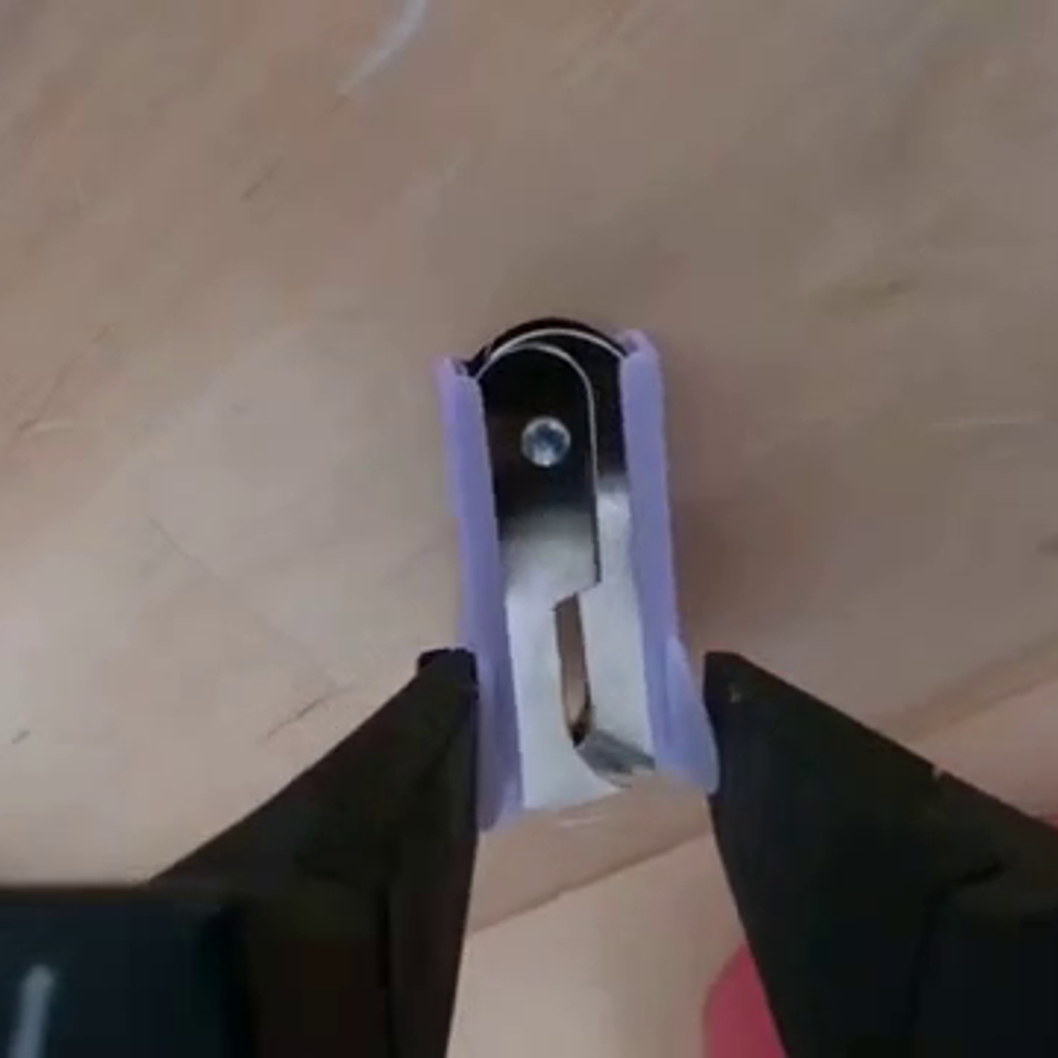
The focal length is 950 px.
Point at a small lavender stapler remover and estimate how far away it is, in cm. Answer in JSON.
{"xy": [562, 530], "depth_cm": 10.8}
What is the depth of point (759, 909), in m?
0.09
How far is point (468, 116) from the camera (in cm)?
9.4
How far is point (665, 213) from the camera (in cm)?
9.7
